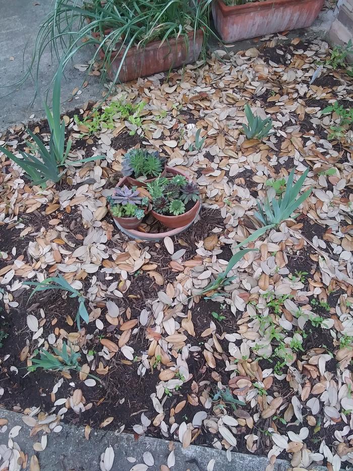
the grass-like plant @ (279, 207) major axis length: 1 foot
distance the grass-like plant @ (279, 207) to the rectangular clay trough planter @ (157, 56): 3 feet
